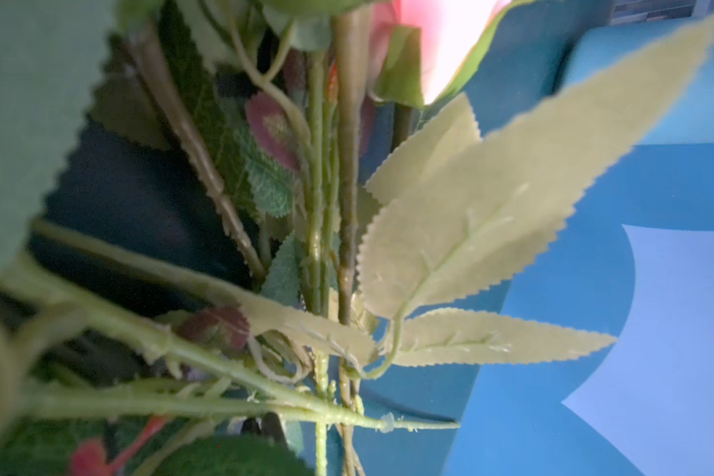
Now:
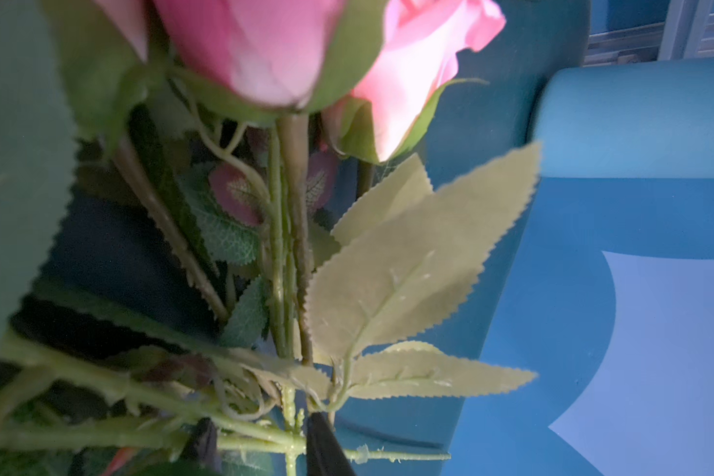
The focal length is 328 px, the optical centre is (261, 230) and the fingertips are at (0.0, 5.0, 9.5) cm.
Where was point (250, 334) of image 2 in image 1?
[287, 295]
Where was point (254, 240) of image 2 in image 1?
[287, 192]
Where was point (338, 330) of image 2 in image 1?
[392, 287]
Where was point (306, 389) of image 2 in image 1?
[346, 355]
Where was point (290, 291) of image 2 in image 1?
[328, 249]
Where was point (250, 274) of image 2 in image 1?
[279, 233]
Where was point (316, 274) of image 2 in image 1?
[378, 217]
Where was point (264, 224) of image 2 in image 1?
[300, 171]
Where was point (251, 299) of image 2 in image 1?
[287, 256]
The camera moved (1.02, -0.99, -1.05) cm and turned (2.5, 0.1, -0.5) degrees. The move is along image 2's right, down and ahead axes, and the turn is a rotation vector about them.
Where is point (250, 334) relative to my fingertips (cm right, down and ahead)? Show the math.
Same point in image 1: (287, 295)
Lens distortion: small
Without the rotation = (287, 295) rotated by (-2.5, -0.1, 0.5) degrees = (286, 310)
Parallax in x = 286 − 250 = 36 px
Pixels from centre = 286 − 261 = 25 px
Depth = (focal length × move right − pixels from centre × move ahead) ÷ parallax = (328 × 1.02 − 25 × (-1.05)) ÷ 36 = (334.56 − (-26.25)) ÷ 36 = 360.81 ÷ 36 = 10.0 cm
Right of the camera ≈ -0.3 cm
Down from the camera ≈ 3.0 cm
From the fingertips = (right, down, depth) − fingertips = (-0.3, 3.0, 10.0) − (0.0, 5.0, 9.5) = (-0.3, -2.0, 0.5) cm
Between the fingers? maybe
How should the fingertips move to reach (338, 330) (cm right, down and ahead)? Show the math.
Same point in image 1: (392, 287)
Lens distortion: small
Without the rotation = (392, 287) rotated by (-2.5, -0.1, 0.5) degrees = (392, 303)
Parallax in x = 392 − 338 = 54 px
Pixels from centre = 392 − 261 = 131 px
Depth = (focal length × move right − pixels from centre × move ahead) ÷ parallax = (328 × 1.02 − 131 × (-1.05)) ÷ 54 = (334.56 − (-137.55)) ÷ 54 = 472.11 ÷ 54 = 8.7 cm
Right of the camera ≈ 2.1 cm
Down from the camera ≈ 2.5 cm
From the fingertips = (right, down, depth) − fingertips = (2.1, 2.5, 8.7) − (0.0, 5.0, 9.5) = (2.1, -2.5, -0.8) cm
Between the fingers? no
